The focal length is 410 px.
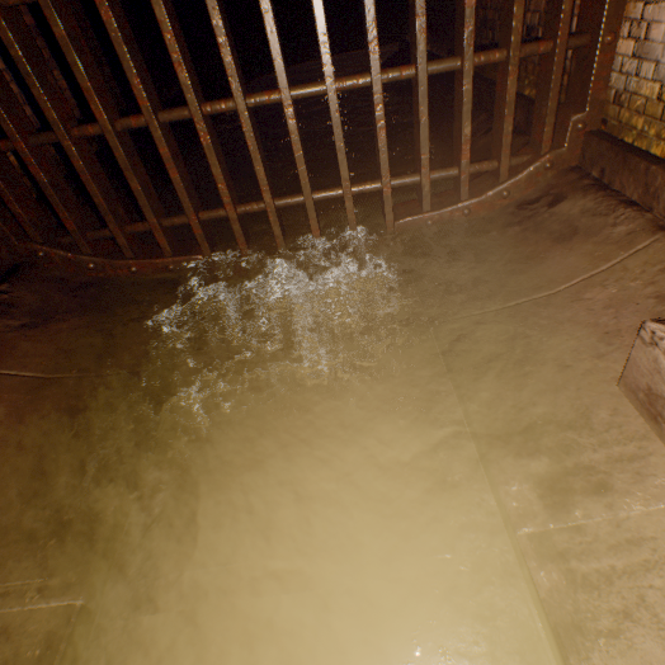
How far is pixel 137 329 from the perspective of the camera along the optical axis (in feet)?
9.51

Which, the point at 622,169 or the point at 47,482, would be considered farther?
the point at 622,169

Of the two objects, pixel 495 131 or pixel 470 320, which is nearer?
pixel 470 320

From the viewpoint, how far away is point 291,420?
87.9 inches

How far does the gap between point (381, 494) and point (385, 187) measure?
2199mm

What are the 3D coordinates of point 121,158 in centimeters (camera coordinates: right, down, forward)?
(-145, -121, 284)

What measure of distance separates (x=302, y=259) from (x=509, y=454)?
2.23 metres

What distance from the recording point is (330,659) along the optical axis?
1.43 m

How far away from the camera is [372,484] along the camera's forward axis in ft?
6.14

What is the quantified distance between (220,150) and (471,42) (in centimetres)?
184

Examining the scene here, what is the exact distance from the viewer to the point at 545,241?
2627 millimetres

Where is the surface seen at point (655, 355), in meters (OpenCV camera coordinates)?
(1.24, 0.09, 1.50)

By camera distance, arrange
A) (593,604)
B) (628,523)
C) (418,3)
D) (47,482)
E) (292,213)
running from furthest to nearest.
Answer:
1. (292,213)
2. (418,3)
3. (47,482)
4. (628,523)
5. (593,604)

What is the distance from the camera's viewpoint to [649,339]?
1.52 m

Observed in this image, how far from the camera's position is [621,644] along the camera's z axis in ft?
3.94

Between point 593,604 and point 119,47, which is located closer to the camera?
point 593,604

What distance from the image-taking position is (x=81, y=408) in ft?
7.81

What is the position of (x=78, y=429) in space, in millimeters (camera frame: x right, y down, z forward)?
(-1359, 516, 2265)

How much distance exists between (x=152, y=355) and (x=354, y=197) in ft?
8.96

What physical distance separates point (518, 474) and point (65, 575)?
186 cm

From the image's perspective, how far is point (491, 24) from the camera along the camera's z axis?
417 centimetres

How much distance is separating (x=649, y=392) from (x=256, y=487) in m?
1.74

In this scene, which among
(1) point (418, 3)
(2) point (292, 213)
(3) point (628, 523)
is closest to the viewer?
(3) point (628, 523)
